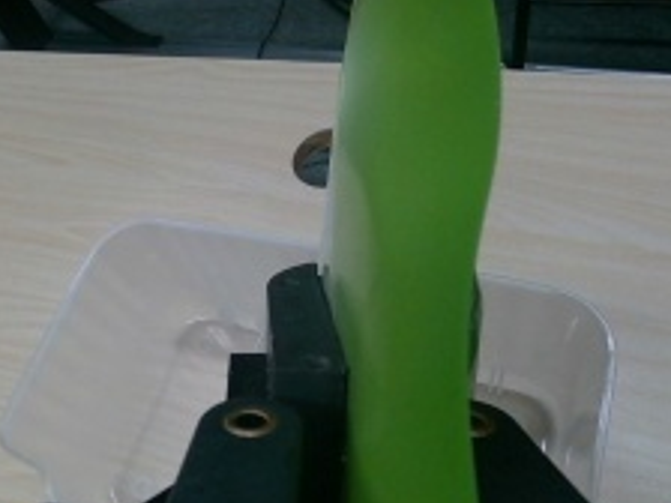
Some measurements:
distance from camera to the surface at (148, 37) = 1514 millimetres.
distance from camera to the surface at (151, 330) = 362 millimetres.
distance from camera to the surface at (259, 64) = 493 millimetres.
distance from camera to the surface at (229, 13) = 1506 millimetres.
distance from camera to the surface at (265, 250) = 299 millimetres.
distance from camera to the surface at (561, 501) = 65 millimetres.
